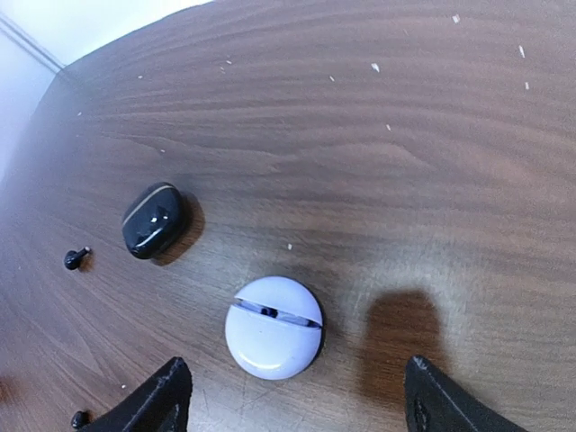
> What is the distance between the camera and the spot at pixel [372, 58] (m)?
0.195 m or so.
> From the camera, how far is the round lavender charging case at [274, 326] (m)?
The camera is 0.133 m from the round lavender charging case at [274, 326].
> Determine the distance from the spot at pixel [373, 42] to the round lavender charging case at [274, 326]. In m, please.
~0.205 m
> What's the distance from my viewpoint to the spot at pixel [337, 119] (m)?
0.186 m.
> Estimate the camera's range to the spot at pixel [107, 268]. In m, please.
It's roughly 0.219 m from the lens.
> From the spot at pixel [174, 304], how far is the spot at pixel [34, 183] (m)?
Roughly 0.387 m in a straight line.
